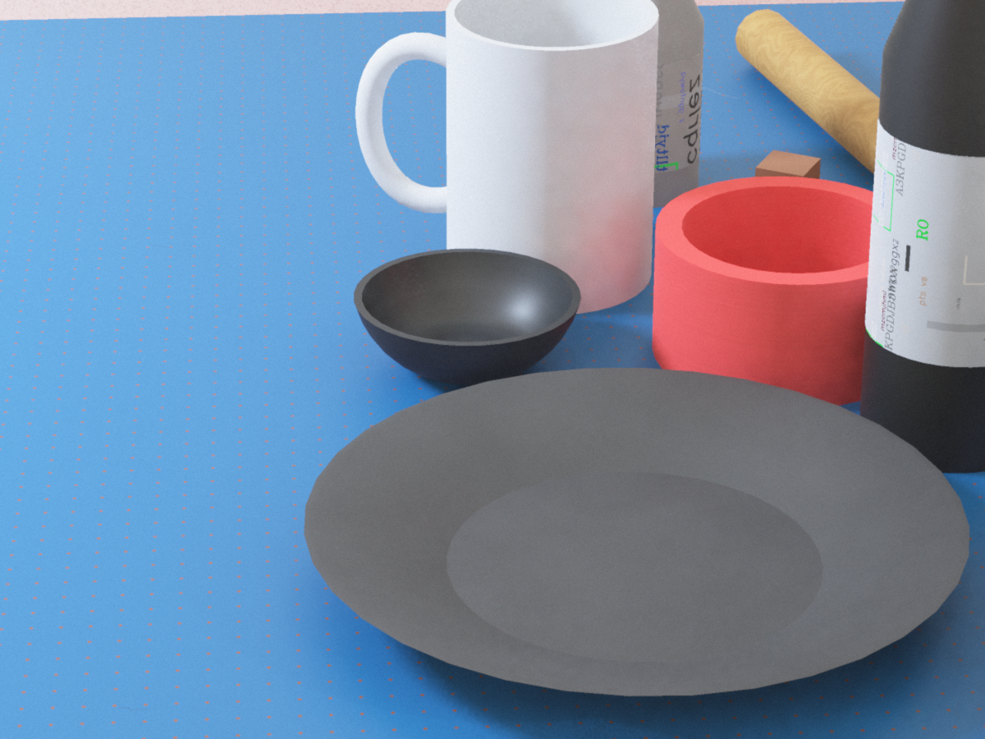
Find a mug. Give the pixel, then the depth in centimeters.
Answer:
(538,135), 112.1 centimeters

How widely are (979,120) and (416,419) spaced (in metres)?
0.210

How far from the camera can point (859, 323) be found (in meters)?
1.077

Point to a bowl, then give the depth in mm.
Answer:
[467,312], 1138 mm

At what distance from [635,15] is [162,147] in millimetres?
238

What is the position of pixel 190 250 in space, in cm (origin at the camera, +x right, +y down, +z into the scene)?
(-11.7, -4.6, 120.4)

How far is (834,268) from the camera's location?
3.768 ft

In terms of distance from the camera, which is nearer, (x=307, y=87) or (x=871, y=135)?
(x=871, y=135)

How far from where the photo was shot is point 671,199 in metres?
1.243

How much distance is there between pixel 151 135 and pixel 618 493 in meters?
0.367

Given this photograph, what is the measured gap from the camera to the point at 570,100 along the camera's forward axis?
1.115 metres

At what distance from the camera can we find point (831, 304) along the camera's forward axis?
1.070 metres

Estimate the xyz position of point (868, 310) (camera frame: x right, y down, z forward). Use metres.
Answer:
(0.127, -0.020, 1.048)

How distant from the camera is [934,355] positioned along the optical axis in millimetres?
1027

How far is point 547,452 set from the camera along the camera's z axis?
3.410 feet

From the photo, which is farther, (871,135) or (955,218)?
(871,135)

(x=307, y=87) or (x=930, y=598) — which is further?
(x=307, y=87)

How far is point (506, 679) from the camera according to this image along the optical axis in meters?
0.891

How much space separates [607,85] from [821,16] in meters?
0.346
